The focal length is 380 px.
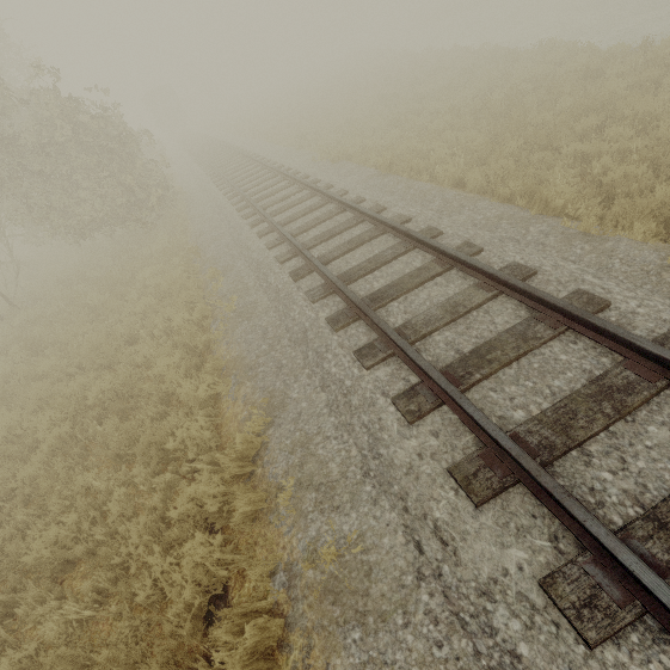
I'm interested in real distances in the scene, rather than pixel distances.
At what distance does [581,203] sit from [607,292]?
9.34 ft

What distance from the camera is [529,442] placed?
315 centimetres

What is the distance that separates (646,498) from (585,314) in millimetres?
1778

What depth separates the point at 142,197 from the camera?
14.4m

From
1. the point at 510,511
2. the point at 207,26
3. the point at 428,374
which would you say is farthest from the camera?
the point at 207,26

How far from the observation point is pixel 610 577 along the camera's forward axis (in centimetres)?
231

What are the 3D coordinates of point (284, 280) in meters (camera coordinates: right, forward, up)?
(-0.93, 7.15, 1.01)

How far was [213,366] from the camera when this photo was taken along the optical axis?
622 cm

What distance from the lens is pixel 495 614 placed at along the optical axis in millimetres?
2445

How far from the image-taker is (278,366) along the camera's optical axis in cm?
546

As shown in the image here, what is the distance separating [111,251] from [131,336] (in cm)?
764

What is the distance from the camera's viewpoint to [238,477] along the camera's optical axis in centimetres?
455

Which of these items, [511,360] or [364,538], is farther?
[511,360]

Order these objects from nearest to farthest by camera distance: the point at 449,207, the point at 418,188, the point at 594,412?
the point at 594,412, the point at 449,207, the point at 418,188

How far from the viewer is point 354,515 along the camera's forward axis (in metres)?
3.39

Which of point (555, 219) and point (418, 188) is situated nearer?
point (555, 219)

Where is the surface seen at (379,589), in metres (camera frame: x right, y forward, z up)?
(0.34, 2.87, -1.95)

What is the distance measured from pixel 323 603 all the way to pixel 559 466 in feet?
7.10

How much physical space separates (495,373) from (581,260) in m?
2.34

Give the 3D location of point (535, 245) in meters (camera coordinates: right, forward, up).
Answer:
(2.91, 5.57, 1.29)

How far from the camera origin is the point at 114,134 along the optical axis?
15130 mm

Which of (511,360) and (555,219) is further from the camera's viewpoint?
(555,219)
